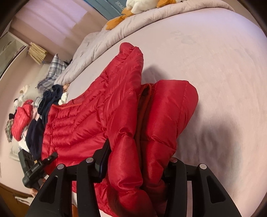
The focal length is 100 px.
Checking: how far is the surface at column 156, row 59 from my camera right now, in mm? ~251 mm
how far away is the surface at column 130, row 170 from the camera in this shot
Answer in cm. ~6.0 cm
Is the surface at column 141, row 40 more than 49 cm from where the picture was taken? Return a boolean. False
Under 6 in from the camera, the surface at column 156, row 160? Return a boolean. True
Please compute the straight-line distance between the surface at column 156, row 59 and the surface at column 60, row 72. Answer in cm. ~130.6 cm
